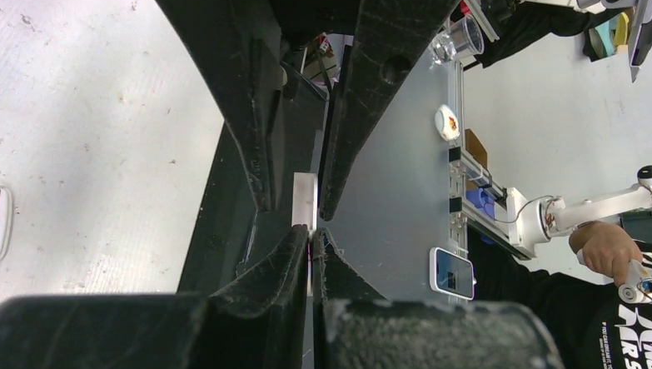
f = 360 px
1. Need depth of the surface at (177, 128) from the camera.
It's 35.0 cm away.
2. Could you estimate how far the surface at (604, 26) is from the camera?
Looks like 229.0 cm.
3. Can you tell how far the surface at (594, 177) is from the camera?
I'd estimate 202.3 cm.
